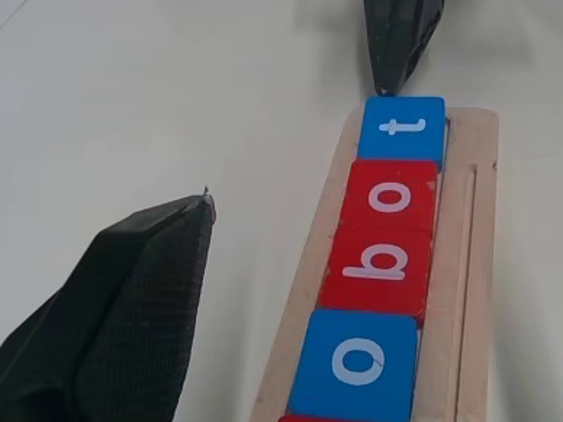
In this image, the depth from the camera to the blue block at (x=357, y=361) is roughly 0.128 m.
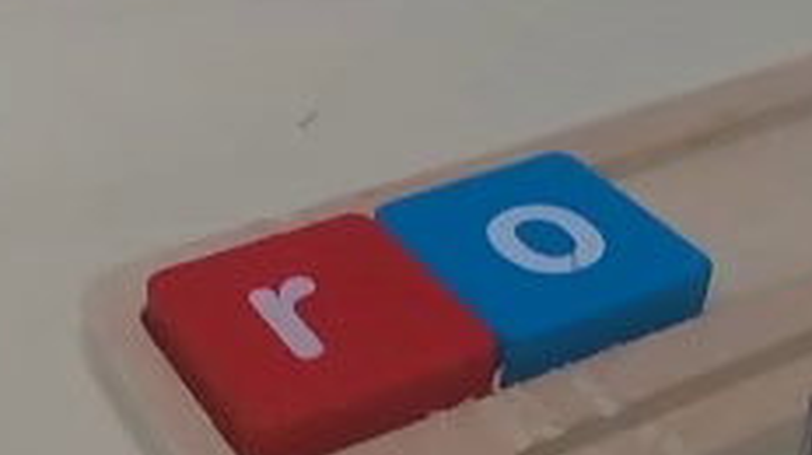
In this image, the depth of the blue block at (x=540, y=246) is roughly 0.171 m.
